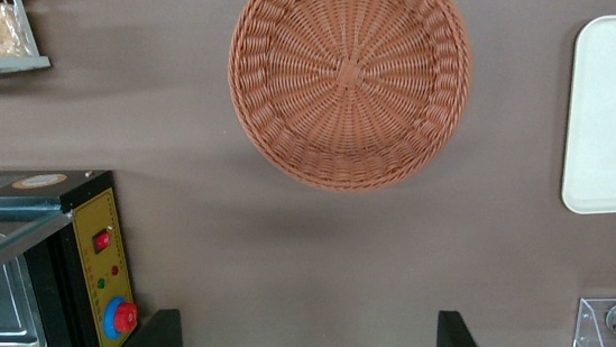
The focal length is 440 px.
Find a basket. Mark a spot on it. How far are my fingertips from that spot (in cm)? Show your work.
Where the fingertips would meet: at (313, 317), depth ~ 16.3 cm
Basket: at (350, 67), depth ~ 56.2 cm
Forward = object depth - fingertip depth = 56.2 - 16.3 = 39.9 cm
Right of the fingertips ~ 1.9 cm
Down from the fingertips ~ -19.4 cm
Straight-line distance = sqrt(forward**2 + right**2 + down**2) = sqrt(39.9**2 + 1.9**2 + (-19.4)**2) = 44.4 cm
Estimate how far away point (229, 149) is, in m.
0.61
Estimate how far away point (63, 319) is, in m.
0.55
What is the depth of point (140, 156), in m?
0.62
